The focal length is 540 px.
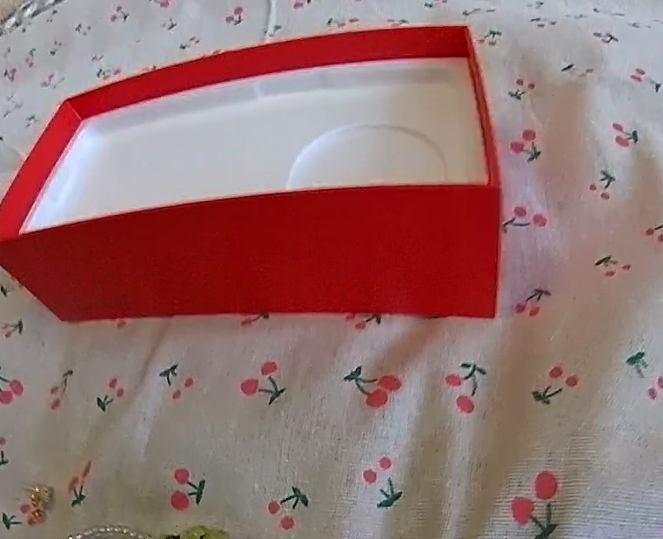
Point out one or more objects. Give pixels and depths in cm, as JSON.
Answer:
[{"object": "open red box", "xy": [261, 252], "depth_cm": 15.9}]

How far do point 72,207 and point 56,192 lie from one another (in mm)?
13

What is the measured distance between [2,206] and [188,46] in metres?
0.192

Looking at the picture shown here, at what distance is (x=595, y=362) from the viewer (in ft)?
0.451

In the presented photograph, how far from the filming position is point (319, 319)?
17.9cm

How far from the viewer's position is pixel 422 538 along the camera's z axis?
5.03 inches

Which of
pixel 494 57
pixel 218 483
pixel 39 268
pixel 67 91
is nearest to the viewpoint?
pixel 218 483

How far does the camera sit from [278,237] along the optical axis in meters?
0.152

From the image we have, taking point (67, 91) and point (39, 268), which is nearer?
point (39, 268)

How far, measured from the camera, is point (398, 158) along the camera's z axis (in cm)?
17.0

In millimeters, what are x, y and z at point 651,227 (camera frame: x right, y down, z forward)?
(112, -23, 165)

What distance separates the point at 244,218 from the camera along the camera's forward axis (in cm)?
14.8

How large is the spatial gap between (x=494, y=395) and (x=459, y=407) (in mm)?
11

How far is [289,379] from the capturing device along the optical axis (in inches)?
6.53

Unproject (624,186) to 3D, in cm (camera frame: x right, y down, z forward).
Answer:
(11.1, -3.9, 18.2)

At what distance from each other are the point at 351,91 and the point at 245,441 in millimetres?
131

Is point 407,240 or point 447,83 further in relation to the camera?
point 447,83

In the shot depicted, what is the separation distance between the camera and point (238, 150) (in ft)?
0.636
